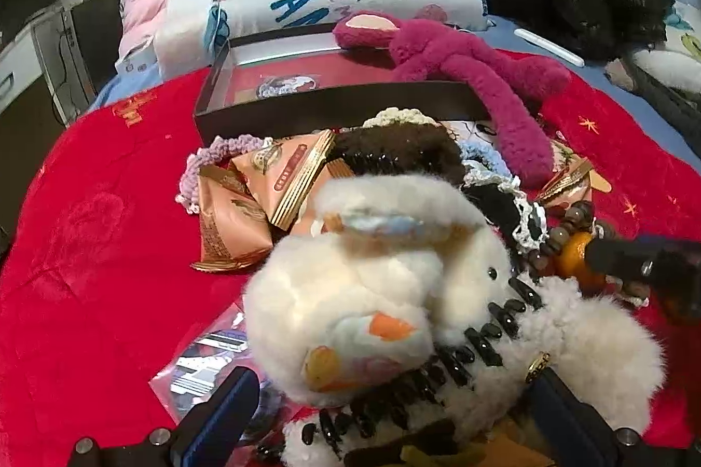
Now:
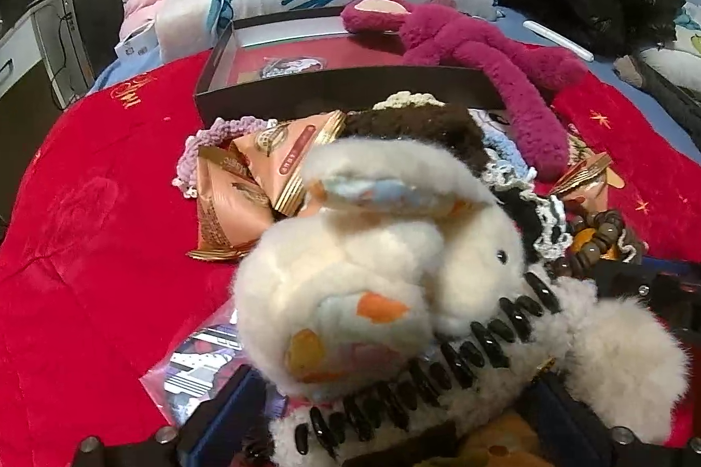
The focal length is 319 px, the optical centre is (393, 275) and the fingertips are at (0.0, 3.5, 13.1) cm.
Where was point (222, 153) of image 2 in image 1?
[222, 171]
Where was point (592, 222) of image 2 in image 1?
[575, 227]
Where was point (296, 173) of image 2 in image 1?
[289, 190]
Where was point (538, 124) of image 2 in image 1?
[522, 134]
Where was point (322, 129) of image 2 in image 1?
[313, 148]
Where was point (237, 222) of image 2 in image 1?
[237, 236]
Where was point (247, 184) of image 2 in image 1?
[246, 201]
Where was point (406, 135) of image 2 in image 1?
[389, 154]
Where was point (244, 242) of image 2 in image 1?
[243, 254]
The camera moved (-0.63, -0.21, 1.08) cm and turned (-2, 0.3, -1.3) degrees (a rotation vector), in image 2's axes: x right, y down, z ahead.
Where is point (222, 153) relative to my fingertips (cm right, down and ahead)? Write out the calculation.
Match in image 1: (222, 171)
Lens distortion: too large to triangulate
Depth ≈ 13.2 cm
Right of the camera ≈ -8.4 cm
Down from the camera ≈ -6.0 cm
From the fingertips = (right, down, depth) - fingertips = (-8.4, -6.0, 13.2) - (0.0, 3.5, 13.1) = (-8.4, -9.5, 0.1) cm
Is that point where the fingertips would close? no
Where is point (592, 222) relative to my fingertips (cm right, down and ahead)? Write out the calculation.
Match in image 1: (575, 227)
Lens distortion: too large to triangulate
Depth ≈ 16.4 cm
Right of the camera ≈ 12.1 cm
Down from the camera ≈ -3.2 cm
From the fingertips = (right, down, depth) - fingertips = (12.1, -3.2, 16.4) - (0.0, 3.5, 13.1) = (12.1, -6.7, 3.3) cm
Is that point where the fingertips would close? no
